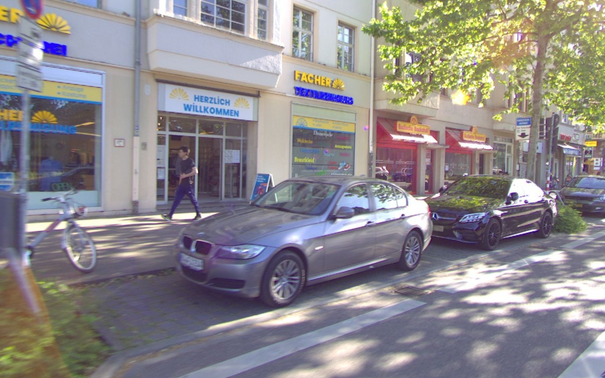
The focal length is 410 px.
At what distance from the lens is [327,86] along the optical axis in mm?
15362

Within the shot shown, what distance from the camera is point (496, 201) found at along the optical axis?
8741 mm

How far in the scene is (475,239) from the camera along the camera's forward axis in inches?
329

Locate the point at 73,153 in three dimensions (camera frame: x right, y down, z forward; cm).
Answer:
(-975, -147, 1708)

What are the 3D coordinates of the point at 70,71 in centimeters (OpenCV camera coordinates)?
(-551, -268, 943)

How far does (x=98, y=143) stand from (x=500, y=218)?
941cm

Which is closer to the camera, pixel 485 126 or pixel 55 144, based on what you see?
pixel 55 144

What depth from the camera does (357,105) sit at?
16653mm

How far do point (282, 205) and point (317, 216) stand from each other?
74 centimetres

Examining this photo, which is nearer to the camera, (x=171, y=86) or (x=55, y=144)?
(x=171, y=86)

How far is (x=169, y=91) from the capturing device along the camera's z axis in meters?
11.2

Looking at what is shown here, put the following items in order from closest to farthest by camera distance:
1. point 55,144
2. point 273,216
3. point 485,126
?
point 273,216, point 55,144, point 485,126

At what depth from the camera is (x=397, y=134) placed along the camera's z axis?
62.4ft

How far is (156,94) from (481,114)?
19313 mm

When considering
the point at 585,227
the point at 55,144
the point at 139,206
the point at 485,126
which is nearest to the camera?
the point at 139,206

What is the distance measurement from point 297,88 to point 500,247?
831 centimetres

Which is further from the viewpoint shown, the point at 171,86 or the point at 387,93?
the point at 387,93

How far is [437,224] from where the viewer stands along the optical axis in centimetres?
867

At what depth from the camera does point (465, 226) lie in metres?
8.33

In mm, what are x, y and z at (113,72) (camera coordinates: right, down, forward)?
(-4786, -2831, 10134)

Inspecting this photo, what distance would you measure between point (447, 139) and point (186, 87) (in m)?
14.8

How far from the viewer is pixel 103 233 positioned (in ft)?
25.9

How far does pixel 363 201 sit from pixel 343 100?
10383 millimetres
